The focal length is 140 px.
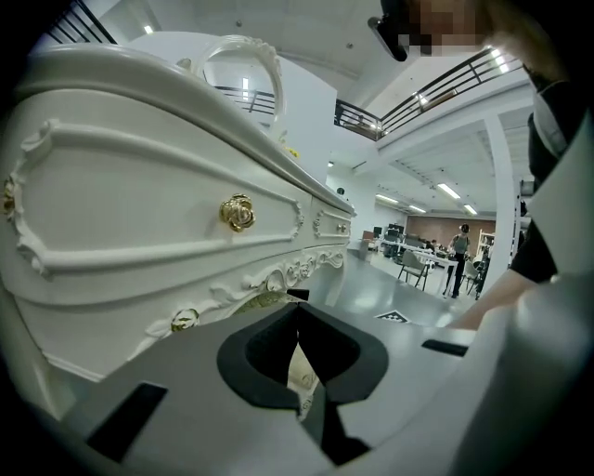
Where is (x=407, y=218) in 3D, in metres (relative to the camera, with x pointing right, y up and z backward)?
(4.826, 0.752, -5.065)

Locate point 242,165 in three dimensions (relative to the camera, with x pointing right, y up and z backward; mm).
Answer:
(-52, 69, -126)

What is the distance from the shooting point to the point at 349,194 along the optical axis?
4.042 meters

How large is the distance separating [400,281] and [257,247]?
2.646 m

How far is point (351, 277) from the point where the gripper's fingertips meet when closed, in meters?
2.062

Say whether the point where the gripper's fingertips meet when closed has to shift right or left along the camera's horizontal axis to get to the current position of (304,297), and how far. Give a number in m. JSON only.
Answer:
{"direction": "right", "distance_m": 0.072}

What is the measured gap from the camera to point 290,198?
22.0 centimetres

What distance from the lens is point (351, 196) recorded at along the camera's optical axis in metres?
4.062

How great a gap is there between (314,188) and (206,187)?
215 mm

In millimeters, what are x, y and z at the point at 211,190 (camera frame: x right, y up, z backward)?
(-68, 37, -101)

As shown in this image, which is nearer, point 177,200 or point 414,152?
point 177,200

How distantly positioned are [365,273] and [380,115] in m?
4.153

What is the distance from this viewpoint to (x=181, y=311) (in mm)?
88

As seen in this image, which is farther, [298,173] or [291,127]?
[291,127]

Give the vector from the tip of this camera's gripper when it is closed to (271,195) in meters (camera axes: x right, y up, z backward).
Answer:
(-0.040, 0.106, -0.070)

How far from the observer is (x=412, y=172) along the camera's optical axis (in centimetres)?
299.6

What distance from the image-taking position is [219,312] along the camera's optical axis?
127mm

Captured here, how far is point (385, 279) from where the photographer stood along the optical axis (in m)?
2.014

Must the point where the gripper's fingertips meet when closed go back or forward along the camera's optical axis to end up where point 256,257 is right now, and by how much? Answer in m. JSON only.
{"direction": "forward", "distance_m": 0.065}

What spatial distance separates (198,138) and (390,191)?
599.7 cm

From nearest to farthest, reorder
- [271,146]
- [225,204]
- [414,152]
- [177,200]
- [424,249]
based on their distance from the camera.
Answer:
[177,200] < [225,204] < [271,146] < [414,152] < [424,249]

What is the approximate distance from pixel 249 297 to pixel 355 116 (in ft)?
13.892

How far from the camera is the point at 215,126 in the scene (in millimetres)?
86

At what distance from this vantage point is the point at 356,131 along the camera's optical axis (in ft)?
8.899

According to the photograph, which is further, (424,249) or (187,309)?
(424,249)

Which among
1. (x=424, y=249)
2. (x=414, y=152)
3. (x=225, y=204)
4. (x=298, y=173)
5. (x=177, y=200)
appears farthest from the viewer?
(x=424, y=249)

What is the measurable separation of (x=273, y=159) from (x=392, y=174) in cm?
461.7
